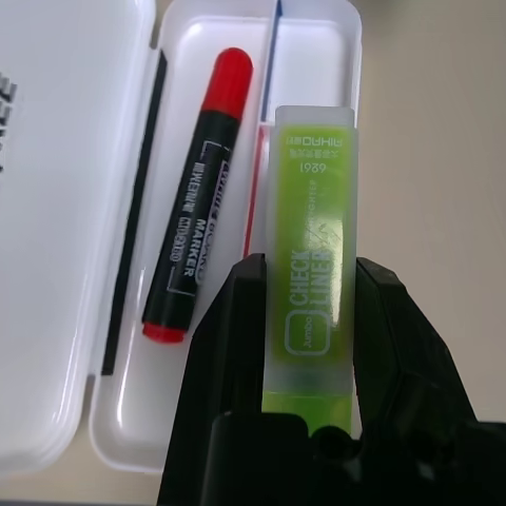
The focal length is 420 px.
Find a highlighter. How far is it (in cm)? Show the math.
Position in the image: (312, 248)
Edge pixels: (268, 268), (354, 270)
Span in the image = sqrt((354 - 268)^2 + (270 - 268)^2) = 86 px
Real span: about 2.2 cm
Distance = focal length * real span / span in the image = 420 * 2.2 / 86 = 10.7 cm
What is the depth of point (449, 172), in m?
0.17
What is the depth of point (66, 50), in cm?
15.3
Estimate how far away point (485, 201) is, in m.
0.17
